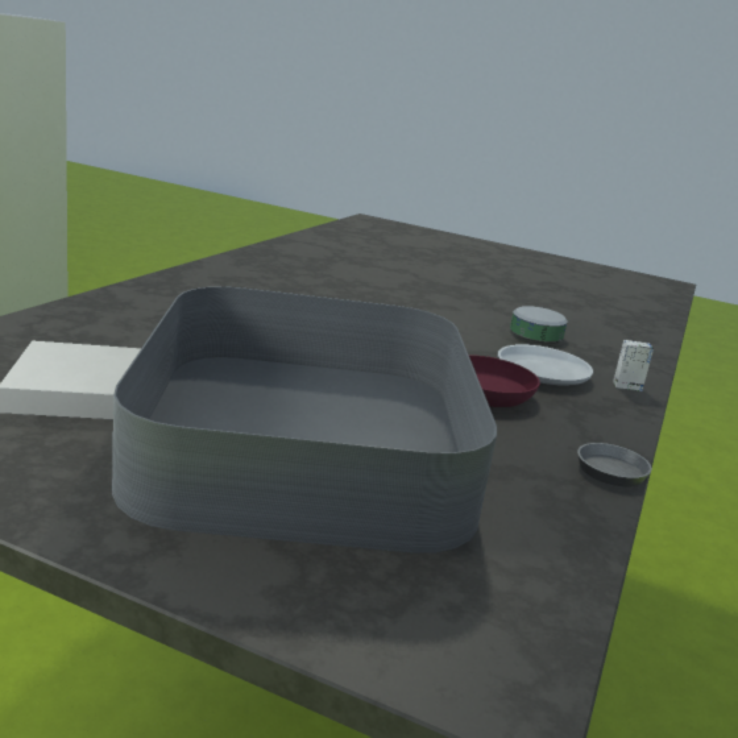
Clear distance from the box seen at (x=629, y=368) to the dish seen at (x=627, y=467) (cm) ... 23
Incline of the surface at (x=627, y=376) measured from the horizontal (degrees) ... 90
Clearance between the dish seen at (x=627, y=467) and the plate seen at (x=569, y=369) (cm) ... 18
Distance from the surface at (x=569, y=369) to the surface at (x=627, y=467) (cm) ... 29
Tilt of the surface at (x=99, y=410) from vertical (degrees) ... 0
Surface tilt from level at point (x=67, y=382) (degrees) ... 0
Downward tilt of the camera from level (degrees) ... 21
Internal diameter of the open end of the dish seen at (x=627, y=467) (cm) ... 7
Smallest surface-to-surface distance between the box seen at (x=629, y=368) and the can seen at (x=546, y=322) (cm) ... 15
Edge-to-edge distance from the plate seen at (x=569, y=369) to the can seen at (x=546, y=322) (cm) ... 6
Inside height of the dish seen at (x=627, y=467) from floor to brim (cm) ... 1
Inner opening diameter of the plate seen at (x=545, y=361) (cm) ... 12
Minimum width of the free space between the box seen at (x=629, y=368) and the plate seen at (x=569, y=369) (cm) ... 3
